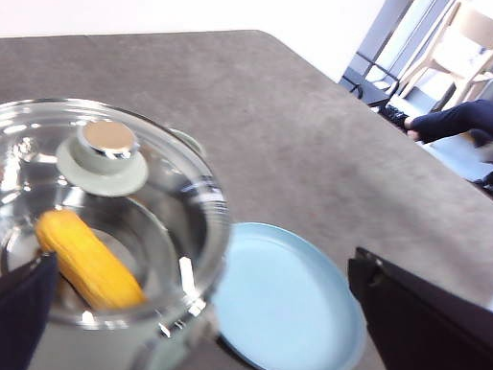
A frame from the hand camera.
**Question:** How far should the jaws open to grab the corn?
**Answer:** 1.6 inches

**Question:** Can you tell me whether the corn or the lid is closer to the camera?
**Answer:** the corn

